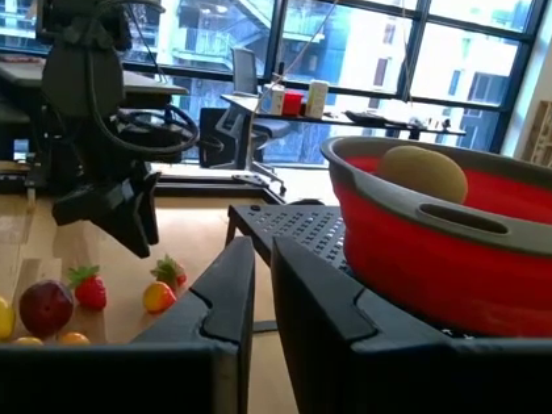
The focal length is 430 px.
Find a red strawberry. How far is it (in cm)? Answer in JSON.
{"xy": [86, 283], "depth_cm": 43.7}
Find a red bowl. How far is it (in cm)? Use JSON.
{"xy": [498, 263], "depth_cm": 18.4}
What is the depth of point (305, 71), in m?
3.688
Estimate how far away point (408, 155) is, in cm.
29.8
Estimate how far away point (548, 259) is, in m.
0.168
